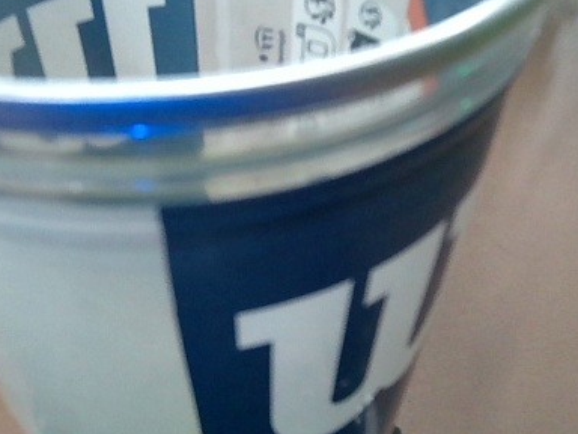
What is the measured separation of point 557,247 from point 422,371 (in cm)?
12.0

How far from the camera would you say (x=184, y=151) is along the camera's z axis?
0.207ft

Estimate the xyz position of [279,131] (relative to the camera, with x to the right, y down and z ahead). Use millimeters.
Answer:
(-1, -9, 65)

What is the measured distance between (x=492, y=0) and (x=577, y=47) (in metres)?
0.485

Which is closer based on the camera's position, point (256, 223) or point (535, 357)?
point (256, 223)

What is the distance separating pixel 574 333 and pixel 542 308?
0.061 feet

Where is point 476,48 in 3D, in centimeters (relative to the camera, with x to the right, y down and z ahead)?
(2.4, -2.1, 7.6)

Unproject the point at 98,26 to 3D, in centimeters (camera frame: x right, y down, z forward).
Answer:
(-4.6, -4.6, 14.1)

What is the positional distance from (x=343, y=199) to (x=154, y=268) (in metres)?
0.024

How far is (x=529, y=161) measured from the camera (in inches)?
15.17

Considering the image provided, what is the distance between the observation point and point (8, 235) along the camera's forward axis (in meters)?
0.067

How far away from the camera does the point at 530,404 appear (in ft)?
0.838

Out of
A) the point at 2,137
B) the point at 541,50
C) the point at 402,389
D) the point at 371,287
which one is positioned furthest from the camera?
the point at 541,50

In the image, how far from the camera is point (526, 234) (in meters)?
0.335

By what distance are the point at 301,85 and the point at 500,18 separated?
0.109 ft

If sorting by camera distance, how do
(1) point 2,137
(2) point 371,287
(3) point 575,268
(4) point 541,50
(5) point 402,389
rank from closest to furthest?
(1) point 2,137, (2) point 371,287, (5) point 402,389, (3) point 575,268, (4) point 541,50

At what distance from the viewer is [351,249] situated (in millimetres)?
76

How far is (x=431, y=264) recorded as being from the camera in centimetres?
9.2

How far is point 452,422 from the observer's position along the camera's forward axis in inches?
9.73

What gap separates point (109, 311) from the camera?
73 millimetres

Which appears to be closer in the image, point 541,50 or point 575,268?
point 575,268

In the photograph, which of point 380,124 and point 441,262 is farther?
point 441,262

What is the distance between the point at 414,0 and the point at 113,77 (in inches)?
2.87
